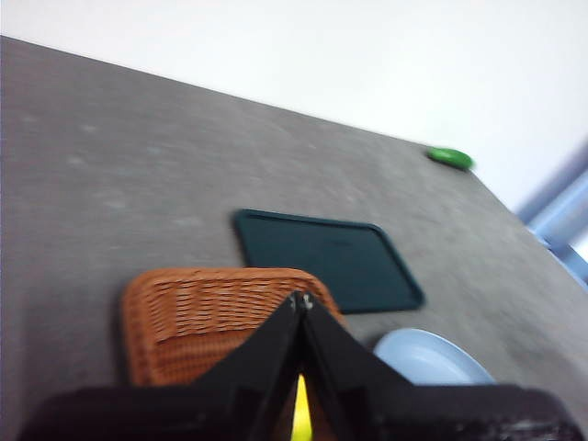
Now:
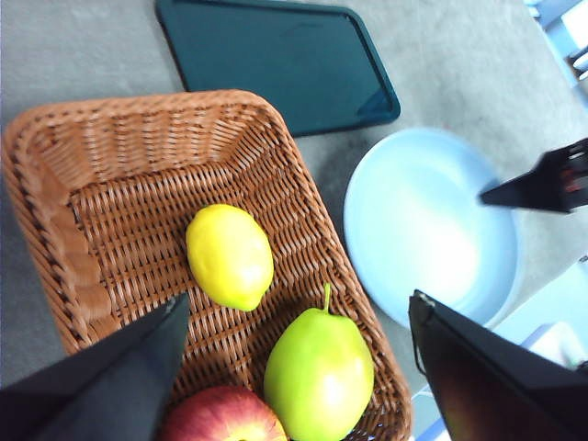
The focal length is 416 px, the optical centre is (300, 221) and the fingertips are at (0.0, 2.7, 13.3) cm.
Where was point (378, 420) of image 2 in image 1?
out of view
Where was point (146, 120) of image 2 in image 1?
[224, 286]
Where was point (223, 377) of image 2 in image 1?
out of view
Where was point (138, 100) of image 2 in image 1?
[221, 270]
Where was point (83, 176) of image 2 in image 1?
[168, 329]
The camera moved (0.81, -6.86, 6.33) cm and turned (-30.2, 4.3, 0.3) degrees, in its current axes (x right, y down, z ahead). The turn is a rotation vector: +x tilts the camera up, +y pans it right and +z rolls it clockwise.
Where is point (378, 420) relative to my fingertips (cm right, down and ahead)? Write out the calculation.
In image 1: out of view, so can't triangulate
Depth by eye ≈ 30.9 cm
Right of the camera = (x - centre x) × depth / focal length = (378 - 300) × 30.9 / 416 = 5.8 cm
Down from the camera = (y - centre y) × depth / focal length = (420 - 221) × 30.9 / 416 = 14.8 cm
Offset = (right, down, depth) - fingertips = (5.8, 14.8, 30.9) - (0.0, 2.7, 13.3) = (5.8, 12.1, 17.6) cm
Between the fingers? no
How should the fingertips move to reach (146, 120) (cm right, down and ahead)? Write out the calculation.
In image 1: (224, 286)
Lens distortion: small
Without the rotation = (224, 286) rotated by (30.2, -4.3, -0.3) degrees = (185, 58)
Disparity in y = 58 - 120 = -62 px
Pixels from centre = 58 - 221 = -163 px
Depth = (focal length × move down - pixels from centre × move ahead) / disparity = (416 × (-6.86) - (-163) × 6.33) / (-62) = (-2853.76 - (-1031.79)) / (-62) = -1821.97 / (-62) = 29.4 cm
Right of the camera ≈ -10.8 cm
Down from the camera ≈ -7.0 cm
Offset = (right, down, depth) - fingertips = (-10.8, -7.0, 29.4) - (0.0, 2.7, 13.3) = (-10.8, -9.7, 16.1) cm
Between the fingers? no
